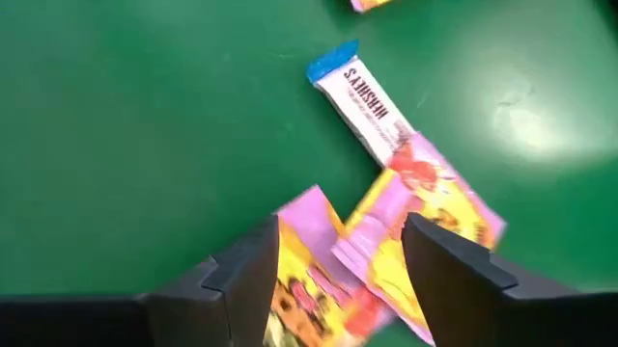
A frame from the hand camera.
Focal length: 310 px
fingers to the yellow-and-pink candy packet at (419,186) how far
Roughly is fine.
0.07 metres
